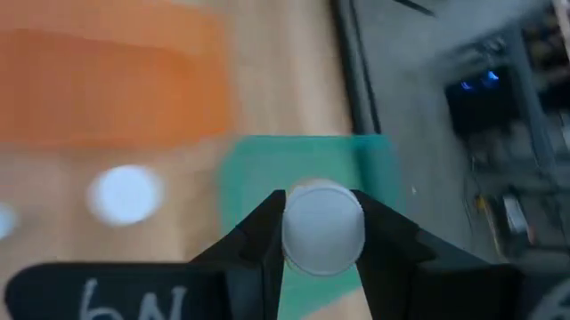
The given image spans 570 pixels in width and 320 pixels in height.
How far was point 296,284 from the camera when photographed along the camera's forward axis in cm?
32.1

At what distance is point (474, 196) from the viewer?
2.565 meters

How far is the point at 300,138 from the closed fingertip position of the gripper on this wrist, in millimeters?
271

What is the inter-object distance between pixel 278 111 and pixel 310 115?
58mm

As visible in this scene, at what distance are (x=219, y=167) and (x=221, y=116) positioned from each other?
63 millimetres

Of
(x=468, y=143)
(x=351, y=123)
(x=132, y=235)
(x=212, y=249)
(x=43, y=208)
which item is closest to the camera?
(x=212, y=249)

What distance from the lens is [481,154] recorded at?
2.535 metres

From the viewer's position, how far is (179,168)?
310 mm

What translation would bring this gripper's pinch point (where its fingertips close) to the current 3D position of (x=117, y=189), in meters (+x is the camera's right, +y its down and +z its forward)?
(-0.137, 0.004, 0.104)

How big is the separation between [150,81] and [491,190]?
9.664ft

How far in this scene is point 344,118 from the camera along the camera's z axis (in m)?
0.477

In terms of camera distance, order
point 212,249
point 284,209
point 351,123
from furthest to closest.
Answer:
1. point 351,123
2. point 284,209
3. point 212,249

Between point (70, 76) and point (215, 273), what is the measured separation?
0.311 m

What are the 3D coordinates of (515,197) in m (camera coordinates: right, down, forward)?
(1.931, 0.320, 2.387)

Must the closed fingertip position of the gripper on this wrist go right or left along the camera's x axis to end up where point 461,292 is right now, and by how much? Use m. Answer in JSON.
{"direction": "right", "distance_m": 0.017}

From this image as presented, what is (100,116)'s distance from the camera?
27.1 cm

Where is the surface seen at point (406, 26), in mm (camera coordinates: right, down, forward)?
(1085, -1202, 2556)

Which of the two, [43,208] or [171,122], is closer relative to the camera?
[43,208]

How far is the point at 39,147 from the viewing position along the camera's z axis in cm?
24.1

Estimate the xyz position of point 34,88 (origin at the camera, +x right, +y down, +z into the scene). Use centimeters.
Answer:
(-21.8, -6.2, 24.6)

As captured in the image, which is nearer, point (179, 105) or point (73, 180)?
point (73, 180)

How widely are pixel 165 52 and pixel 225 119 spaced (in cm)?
9.9

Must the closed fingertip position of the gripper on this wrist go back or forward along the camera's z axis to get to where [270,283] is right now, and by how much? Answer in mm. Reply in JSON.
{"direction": "back", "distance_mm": 36}

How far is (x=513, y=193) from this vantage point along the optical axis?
239.0 cm

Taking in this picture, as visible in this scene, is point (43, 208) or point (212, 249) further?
point (43, 208)

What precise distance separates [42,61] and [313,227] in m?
0.302

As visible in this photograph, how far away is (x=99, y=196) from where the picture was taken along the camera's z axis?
0.206 m
